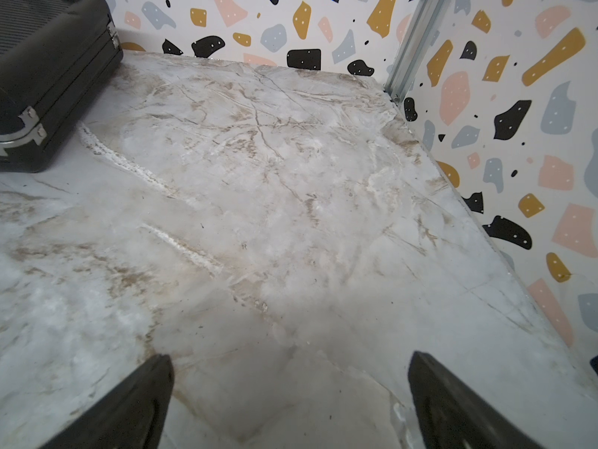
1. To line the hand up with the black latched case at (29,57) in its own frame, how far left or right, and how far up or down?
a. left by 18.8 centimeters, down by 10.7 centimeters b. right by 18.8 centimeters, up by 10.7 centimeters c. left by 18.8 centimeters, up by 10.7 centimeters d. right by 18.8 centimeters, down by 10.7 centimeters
c
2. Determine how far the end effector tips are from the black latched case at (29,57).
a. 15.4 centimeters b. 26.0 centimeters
b
